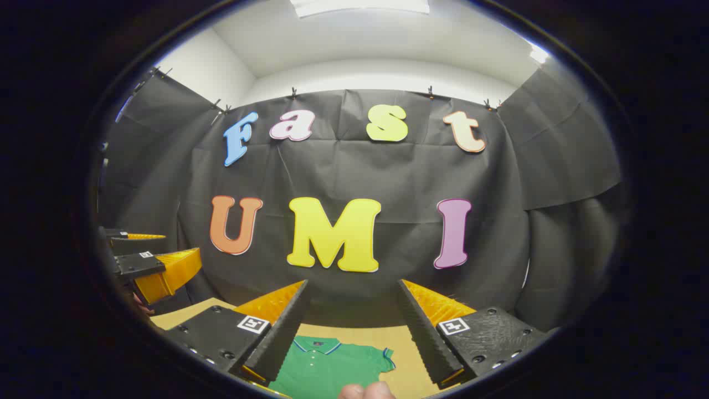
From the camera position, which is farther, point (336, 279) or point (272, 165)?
point (272, 165)

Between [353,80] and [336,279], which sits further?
[353,80]

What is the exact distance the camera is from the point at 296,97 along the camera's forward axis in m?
0.929

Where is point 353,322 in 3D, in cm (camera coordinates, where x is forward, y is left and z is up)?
(59.1, 0.8, -56.3)

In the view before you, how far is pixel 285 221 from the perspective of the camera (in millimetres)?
675

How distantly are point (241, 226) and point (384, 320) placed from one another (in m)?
0.773

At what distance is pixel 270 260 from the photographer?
626 millimetres

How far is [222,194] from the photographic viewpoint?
2.324ft

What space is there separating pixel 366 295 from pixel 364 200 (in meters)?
0.420

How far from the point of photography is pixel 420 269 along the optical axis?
0.608 meters

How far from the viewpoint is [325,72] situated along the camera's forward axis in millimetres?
1244

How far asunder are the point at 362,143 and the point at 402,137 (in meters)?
0.212

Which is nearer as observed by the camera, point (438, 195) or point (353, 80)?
point (438, 195)

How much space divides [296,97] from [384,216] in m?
1.031

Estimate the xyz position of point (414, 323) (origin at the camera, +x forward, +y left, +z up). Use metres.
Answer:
(0.087, -0.039, -0.090)

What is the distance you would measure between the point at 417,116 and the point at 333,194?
2.336 ft

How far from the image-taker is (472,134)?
0.792 metres

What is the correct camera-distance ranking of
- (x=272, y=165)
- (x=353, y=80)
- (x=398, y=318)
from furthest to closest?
(x=353, y=80)
(x=272, y=165)
(x=398, y=318)

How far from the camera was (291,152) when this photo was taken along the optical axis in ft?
2.536

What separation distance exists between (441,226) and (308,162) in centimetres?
64.2

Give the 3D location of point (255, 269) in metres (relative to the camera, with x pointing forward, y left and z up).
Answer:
(0.609, 0.418, -0.309)

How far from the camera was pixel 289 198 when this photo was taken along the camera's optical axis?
70.2cm

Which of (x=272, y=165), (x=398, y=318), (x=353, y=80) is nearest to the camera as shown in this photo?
(x=398, y=318)
